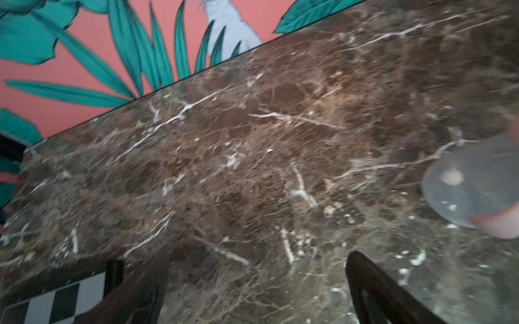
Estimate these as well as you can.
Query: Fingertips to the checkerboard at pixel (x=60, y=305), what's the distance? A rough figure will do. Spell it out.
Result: Twenty-eight centimetres.
